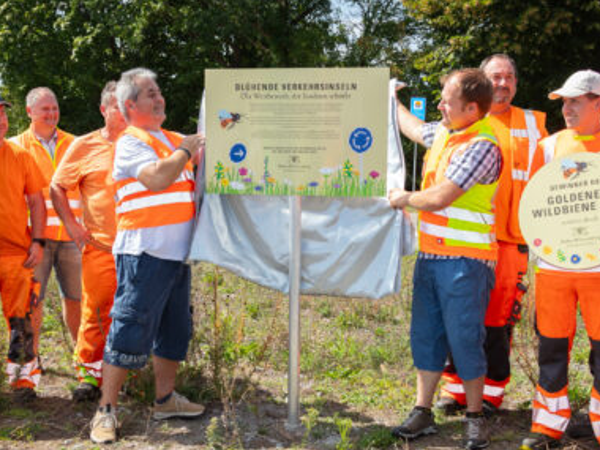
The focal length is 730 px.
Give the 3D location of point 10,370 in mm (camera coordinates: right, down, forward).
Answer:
(-1996, 1001, 4867)

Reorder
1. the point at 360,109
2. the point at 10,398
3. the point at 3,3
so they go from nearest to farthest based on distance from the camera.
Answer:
the point at 360,109, the point at 10,398, the point at 3,3

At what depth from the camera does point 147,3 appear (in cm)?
2655

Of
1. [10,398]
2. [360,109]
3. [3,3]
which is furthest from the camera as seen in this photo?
[3,3]

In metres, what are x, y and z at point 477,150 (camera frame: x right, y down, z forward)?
(0.94, -0.39, 3.99)

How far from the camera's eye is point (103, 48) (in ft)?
92.5

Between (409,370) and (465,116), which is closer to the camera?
(465,116)

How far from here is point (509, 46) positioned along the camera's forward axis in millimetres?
18451

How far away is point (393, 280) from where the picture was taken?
14.4 feet

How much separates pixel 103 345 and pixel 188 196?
1.36m

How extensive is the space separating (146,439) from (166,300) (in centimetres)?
85

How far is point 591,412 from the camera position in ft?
13.8

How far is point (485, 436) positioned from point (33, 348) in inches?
119

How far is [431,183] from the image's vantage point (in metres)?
4.26

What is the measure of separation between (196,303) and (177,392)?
7.90 ft

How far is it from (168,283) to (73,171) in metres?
1.22

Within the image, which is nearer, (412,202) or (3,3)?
(412,202)

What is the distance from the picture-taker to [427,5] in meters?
20.0

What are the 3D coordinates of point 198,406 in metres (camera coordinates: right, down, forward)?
(-0.67, 1.20, 4.75)

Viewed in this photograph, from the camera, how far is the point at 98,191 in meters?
4.94

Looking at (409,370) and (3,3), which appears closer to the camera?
(409,370)

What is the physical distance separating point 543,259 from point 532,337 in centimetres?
237

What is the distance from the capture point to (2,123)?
4772 millimetres
